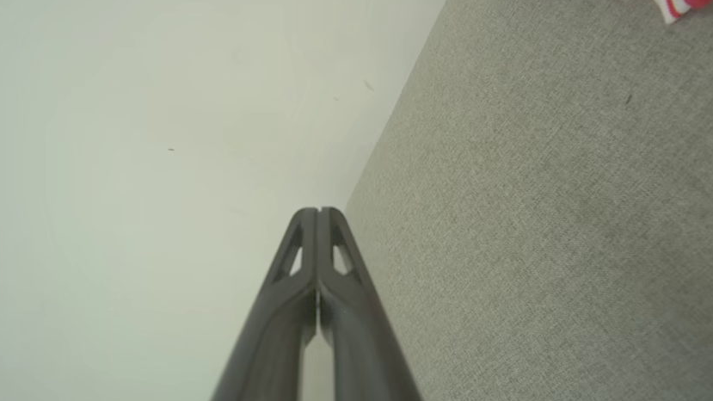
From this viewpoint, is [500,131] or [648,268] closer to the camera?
[648,268]

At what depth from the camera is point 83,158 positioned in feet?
1.92

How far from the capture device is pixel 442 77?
0.39 meters

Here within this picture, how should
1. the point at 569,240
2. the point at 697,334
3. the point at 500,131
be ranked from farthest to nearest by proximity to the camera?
1. the point at 500,131
2. the point at 569,240
3. the point at 697,334

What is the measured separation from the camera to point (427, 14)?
0.53m

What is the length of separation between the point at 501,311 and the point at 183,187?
525mm

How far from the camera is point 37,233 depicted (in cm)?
63.4

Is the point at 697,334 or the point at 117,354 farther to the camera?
the point at 117,354

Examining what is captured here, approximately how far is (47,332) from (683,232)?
36.18 inches

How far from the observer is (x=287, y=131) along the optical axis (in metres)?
0.59

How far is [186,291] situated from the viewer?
28.34 inches

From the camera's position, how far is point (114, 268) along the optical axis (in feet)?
2.22

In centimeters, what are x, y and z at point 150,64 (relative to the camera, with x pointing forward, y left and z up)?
(53.3, 26.5, 17.5)

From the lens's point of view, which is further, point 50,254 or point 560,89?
point 50,254

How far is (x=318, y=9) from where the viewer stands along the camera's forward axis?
51.4cm

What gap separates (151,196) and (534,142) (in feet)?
1.84

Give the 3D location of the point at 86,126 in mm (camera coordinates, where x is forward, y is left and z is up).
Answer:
(564, 373, 102)

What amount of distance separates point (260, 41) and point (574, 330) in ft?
1.57

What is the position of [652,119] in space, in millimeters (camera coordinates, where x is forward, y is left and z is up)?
(176, -119, 33)

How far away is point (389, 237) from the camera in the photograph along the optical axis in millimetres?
402

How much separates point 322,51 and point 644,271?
46.1 centimetres

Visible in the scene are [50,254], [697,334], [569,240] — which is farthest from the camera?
[50,254]

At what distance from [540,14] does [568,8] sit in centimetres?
2.6
